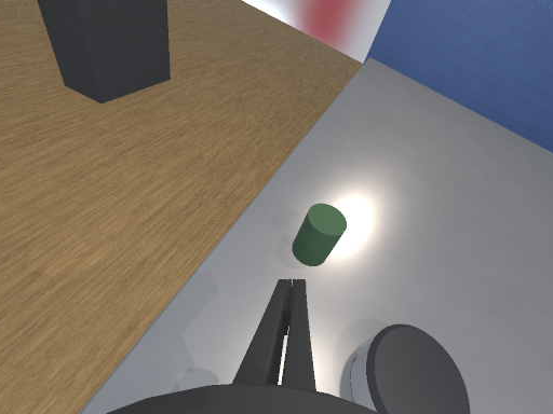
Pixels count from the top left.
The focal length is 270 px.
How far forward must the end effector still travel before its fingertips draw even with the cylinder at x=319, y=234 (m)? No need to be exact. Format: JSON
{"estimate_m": 0.10}

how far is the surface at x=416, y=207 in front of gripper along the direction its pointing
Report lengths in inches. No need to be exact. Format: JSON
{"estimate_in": 11}

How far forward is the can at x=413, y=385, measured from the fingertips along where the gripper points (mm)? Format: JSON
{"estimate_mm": 22}

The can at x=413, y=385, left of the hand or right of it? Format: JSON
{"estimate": "right"}

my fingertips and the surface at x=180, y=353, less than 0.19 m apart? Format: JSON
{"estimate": true}

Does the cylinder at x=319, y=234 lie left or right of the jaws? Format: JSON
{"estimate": "right"}

